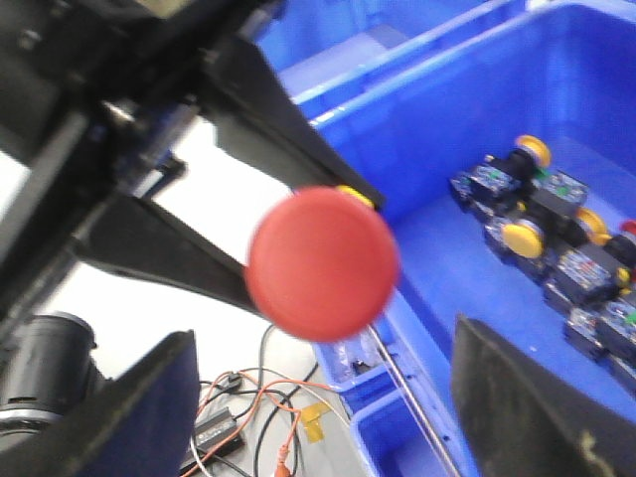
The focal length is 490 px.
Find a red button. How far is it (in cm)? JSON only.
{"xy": [321, 273], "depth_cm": 12.0}
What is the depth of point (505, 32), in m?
0.461
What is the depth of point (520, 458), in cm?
8.3
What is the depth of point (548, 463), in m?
0.072
